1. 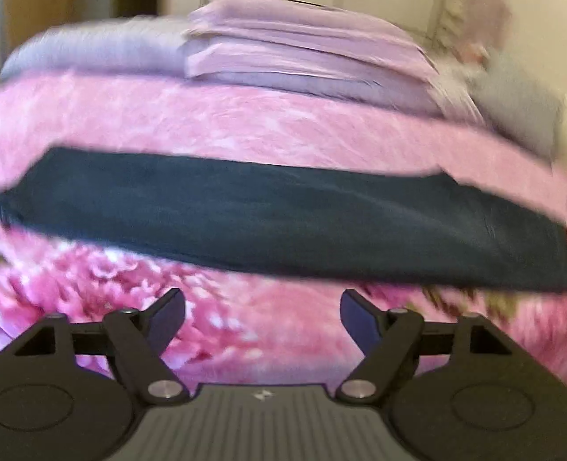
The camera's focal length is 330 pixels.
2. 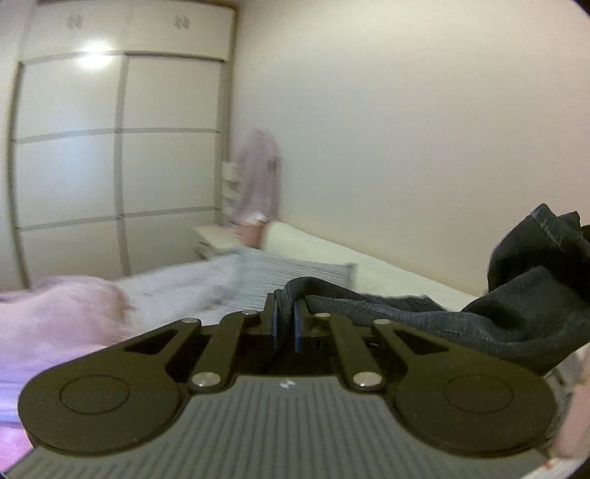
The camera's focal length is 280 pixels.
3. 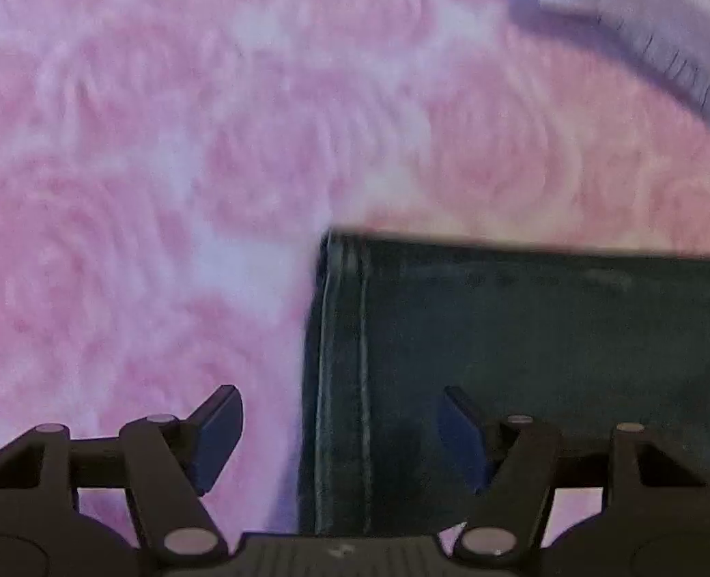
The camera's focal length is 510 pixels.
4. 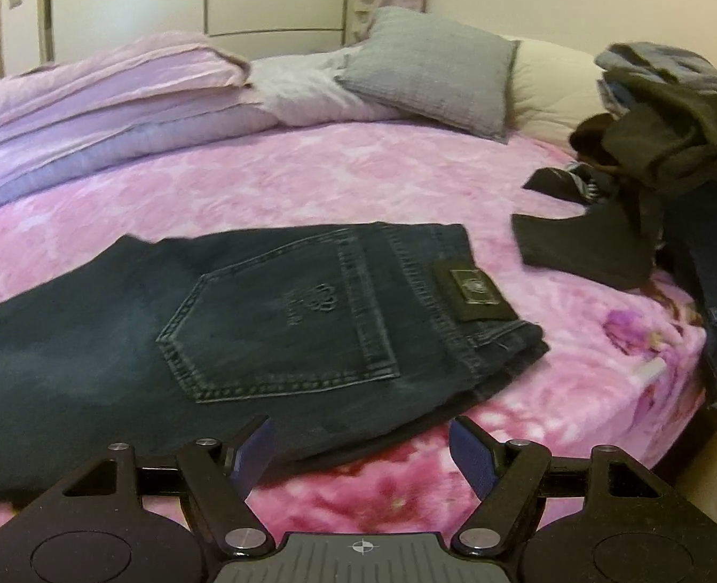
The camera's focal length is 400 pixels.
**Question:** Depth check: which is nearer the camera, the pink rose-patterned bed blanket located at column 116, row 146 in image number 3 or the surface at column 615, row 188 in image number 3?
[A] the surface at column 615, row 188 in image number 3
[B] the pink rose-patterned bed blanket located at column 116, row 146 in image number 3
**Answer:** [B] the pink rose-patterned bed blanket located at column 116, row 146 in image number 3

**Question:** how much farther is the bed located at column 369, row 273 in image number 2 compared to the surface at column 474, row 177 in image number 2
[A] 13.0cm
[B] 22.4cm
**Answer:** [B] 22.4cm

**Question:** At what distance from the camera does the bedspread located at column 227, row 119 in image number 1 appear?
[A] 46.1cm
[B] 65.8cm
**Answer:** [B] 65.8cm

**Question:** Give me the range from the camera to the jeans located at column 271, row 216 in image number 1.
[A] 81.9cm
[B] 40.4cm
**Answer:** [B] 40.4cm

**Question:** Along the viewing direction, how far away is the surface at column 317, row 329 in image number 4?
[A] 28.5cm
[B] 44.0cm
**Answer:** [A] 28.5cm

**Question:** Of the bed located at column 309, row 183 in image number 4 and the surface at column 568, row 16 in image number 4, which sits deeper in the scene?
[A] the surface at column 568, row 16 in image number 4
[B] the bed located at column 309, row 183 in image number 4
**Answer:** [A] the surface at column 568, row 16 in image number 4

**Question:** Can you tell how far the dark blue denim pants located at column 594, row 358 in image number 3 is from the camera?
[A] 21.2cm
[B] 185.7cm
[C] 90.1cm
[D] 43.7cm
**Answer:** [A] 21.2cm

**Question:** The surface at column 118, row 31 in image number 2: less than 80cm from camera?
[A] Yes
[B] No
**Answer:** [B] No

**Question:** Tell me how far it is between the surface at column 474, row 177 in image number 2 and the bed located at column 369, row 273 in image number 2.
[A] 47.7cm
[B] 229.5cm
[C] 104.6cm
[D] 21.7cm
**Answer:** [A] 47.7cm

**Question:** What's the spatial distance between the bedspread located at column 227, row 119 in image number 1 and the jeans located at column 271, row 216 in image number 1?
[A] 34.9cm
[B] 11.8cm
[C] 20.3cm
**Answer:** [A] 34.9cm

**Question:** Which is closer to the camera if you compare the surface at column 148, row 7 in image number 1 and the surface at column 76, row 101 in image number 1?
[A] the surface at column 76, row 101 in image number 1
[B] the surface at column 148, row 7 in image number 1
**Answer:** [A] the surface at column 76, row 101 in image number 1

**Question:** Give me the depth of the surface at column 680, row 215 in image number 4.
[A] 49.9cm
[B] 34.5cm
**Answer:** [B] 34.5cm

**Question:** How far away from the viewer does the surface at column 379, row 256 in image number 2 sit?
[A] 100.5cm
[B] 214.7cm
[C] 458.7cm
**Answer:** [A] 100.5cm

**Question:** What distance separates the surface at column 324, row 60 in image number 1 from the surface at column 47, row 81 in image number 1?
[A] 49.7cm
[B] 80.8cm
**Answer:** [B] 80.8cm

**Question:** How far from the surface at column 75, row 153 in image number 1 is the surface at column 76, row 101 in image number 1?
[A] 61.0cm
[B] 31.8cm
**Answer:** [B] 31.8cm

